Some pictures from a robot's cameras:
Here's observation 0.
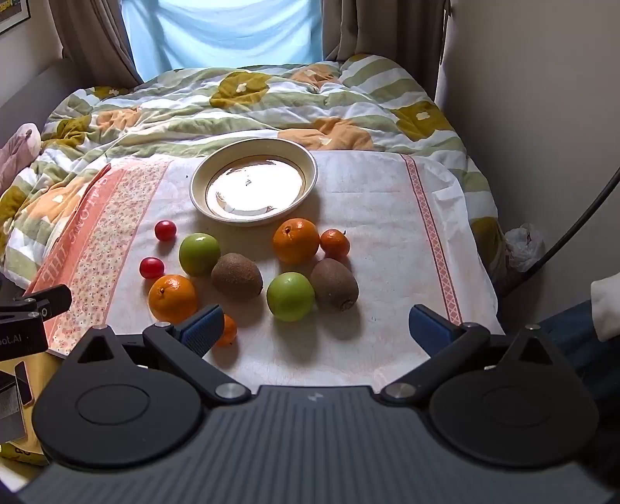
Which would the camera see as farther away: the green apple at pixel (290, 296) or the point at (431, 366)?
The green apple at pixel (290, 296)

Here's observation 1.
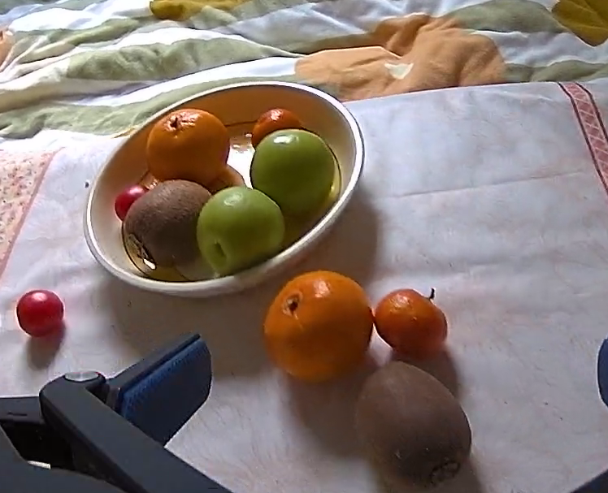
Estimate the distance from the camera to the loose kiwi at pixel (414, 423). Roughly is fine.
27 cm

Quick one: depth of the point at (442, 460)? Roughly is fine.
26 cm

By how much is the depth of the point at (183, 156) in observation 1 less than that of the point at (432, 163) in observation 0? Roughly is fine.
7 cm

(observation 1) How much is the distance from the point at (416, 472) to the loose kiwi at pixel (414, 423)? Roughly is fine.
2 cm

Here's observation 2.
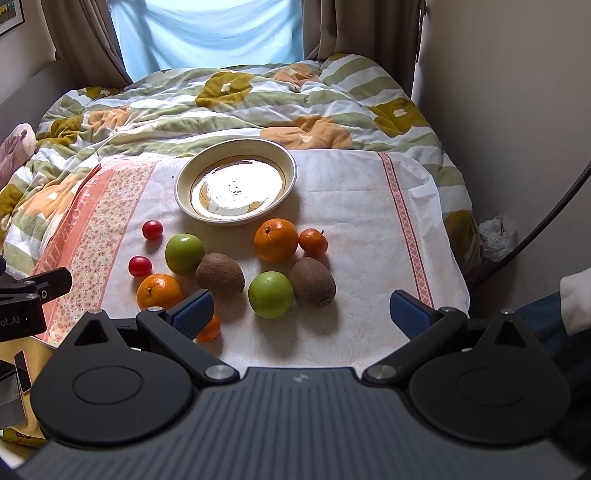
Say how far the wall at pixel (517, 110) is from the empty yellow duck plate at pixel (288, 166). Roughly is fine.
75 cm

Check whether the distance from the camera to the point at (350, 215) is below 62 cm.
Yes

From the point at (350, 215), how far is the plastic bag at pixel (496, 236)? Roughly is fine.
61 cm

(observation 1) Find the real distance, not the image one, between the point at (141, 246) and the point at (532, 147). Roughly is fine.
28 cm

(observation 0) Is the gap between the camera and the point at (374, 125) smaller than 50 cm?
No

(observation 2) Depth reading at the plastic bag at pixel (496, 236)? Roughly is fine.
70 cm

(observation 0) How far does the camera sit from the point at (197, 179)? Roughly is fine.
44 cm

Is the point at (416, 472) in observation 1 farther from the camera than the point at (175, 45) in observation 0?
No

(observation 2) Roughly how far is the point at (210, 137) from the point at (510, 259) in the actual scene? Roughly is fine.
95 cm

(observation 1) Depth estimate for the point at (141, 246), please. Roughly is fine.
38 cm

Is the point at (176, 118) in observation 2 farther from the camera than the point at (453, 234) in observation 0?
Yes

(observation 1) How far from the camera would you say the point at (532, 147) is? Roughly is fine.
41 cm

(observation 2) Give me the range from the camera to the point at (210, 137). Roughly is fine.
86 cm

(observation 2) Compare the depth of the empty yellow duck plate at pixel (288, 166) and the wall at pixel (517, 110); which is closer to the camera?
The empty yellow duck plate

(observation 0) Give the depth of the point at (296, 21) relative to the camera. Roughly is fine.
126 cm

